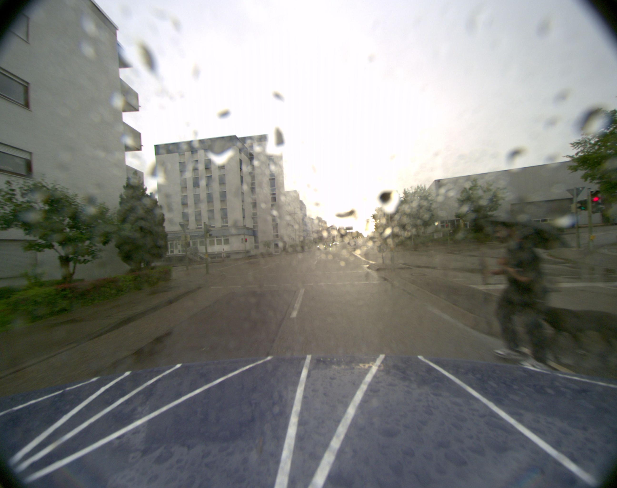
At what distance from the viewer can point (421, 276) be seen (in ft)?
31.7

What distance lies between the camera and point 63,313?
5.34m

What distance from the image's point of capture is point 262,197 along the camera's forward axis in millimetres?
39743

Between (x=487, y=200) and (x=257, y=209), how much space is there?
3637 centimetres

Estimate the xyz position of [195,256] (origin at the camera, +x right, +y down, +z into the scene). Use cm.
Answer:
(-1822, 169, 3459)

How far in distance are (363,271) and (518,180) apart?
43.9 m

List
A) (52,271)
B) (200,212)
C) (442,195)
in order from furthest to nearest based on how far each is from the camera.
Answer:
(442,195)
(200,212)
(52,271)

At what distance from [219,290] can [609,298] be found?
455 inches

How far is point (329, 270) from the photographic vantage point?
13.5 m

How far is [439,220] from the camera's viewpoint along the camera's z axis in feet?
137

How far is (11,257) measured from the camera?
25.5ft

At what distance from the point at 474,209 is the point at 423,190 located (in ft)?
26.6

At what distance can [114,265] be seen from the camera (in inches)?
457

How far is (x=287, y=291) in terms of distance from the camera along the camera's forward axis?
25.7ft

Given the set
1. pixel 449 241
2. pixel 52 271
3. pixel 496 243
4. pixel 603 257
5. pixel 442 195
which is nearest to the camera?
pixel 496 243

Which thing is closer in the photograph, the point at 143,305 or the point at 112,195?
the point at 143,305

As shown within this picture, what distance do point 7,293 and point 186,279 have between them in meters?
5.81

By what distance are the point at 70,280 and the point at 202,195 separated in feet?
101

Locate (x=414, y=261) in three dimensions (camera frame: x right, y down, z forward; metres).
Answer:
(7.60, 1.09, 15.73)

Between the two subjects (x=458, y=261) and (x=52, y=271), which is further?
(x=458, y=261)

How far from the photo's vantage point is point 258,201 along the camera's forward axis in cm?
3985

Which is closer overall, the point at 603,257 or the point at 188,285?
the point at 188,285

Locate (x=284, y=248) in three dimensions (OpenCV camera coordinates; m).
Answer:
(-4.58, 0.35, 38.63)
